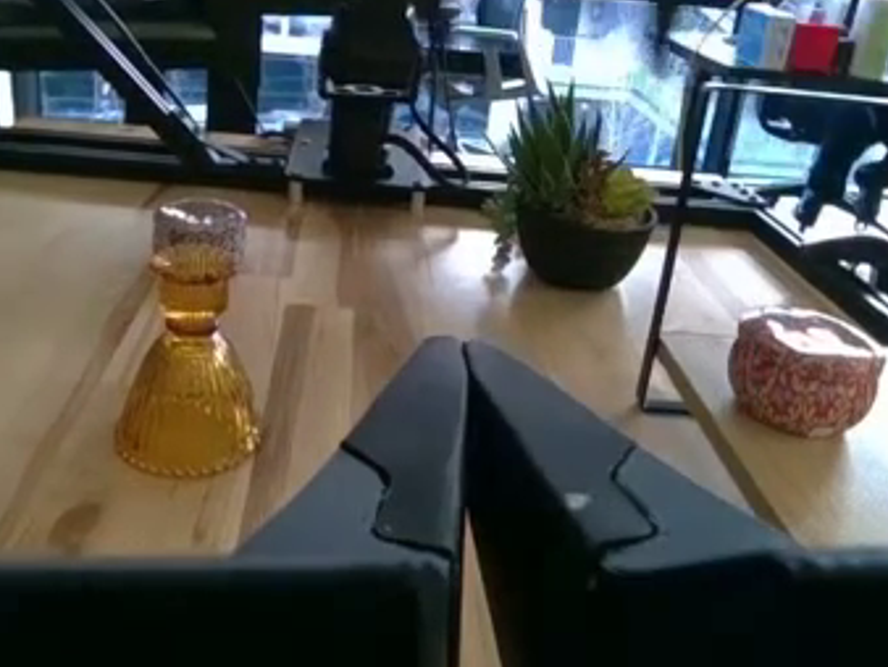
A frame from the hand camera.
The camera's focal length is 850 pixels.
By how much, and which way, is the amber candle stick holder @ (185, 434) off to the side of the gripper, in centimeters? 10.3 centimeters to the left
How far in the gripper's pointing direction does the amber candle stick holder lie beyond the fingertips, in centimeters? About 23.0 centimeters
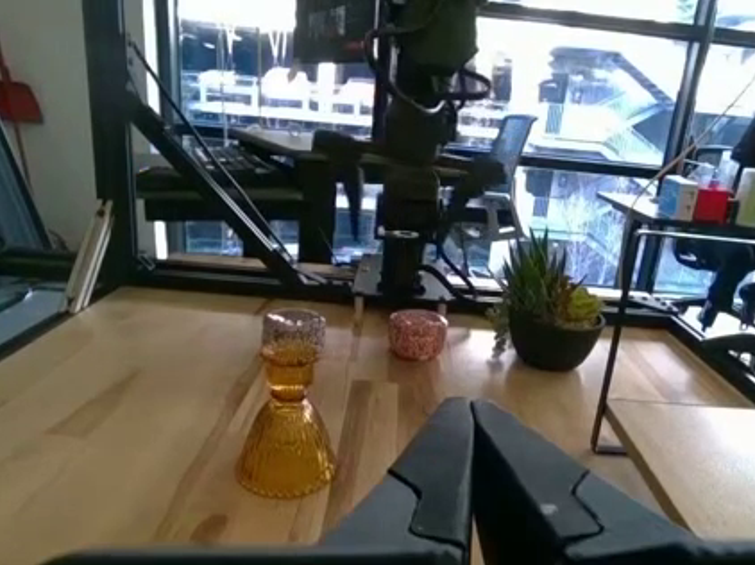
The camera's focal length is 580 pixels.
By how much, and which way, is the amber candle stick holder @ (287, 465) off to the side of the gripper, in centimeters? 9.9 centimeters to the left
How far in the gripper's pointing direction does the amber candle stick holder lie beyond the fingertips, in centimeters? About 23.0 centimeters
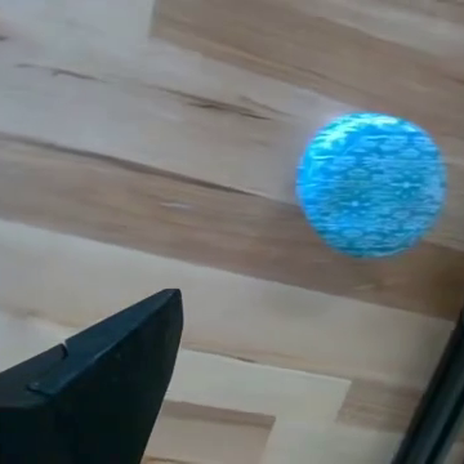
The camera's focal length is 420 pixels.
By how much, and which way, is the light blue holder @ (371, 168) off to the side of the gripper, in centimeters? 2.3 centimeters to the right
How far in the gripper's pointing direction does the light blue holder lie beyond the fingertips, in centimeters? About 7.5 centimeters
